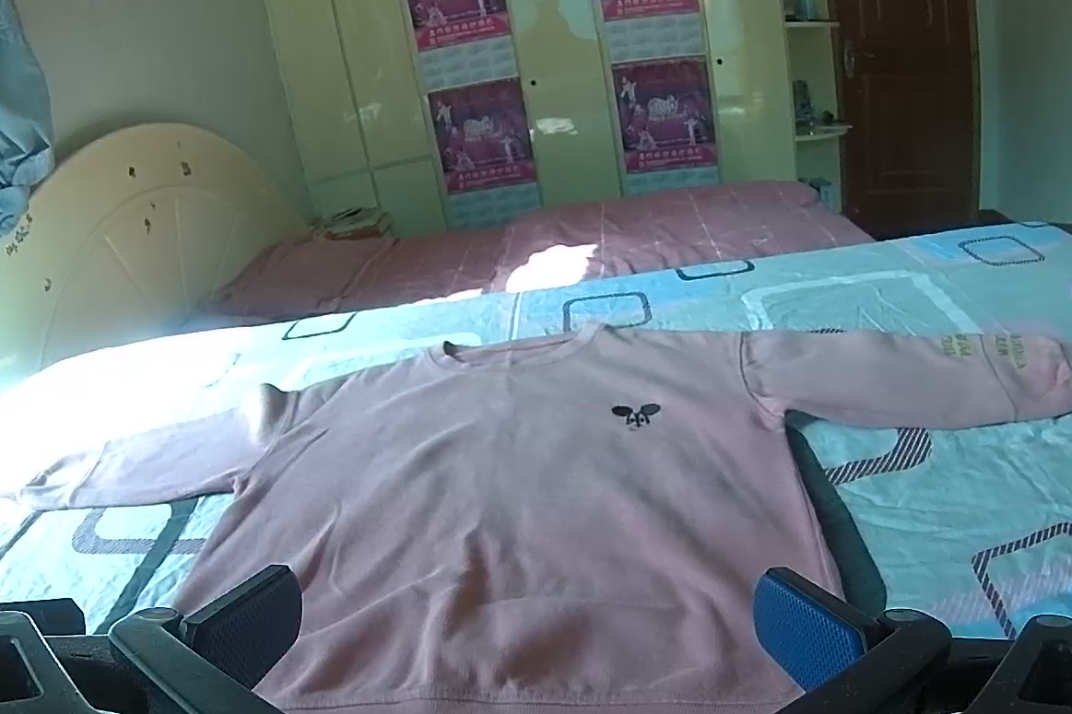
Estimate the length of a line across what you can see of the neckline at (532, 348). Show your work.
Physical size ~ 18.3 cm
Endpoints: (432, 361), (590, 341)
Size in pixels = sqrt((590 - 432)**2 + (361 - 341)**2) = 159 px
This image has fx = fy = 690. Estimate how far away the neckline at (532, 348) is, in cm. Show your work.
Depth = focal length * physical size / size in pixels = 690 * 18.3 / 159 = 79.4 cm
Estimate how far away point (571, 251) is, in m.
1.79
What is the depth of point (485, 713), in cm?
36.4
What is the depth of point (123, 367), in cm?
98.4
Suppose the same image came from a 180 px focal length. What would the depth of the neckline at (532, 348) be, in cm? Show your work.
Depth = focal length * physical size / size in pixels = 180 * 18.3 / 159 = 20.7 cm
